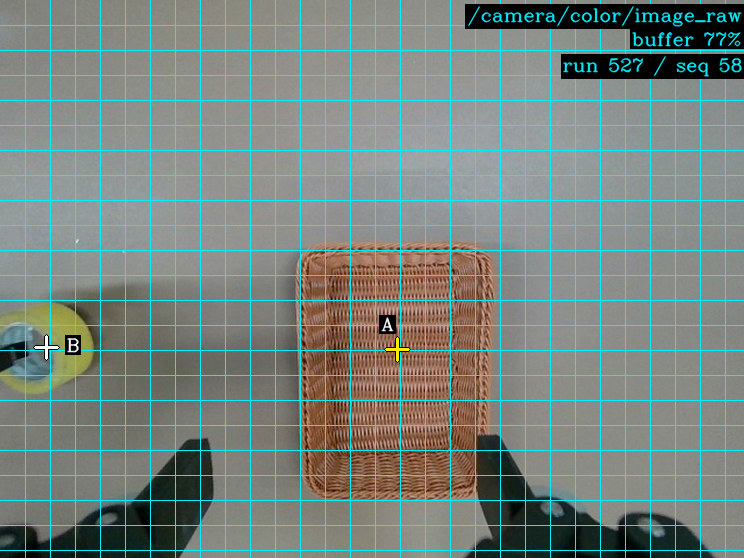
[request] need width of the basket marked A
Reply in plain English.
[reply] The basket marked A is roughly 9.4in across.
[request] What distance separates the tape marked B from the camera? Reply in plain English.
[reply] The range from the camera to the tape marked B is 23.3in.
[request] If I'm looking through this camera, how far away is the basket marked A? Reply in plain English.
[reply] The basket marked A sits 24.0in from the camera.
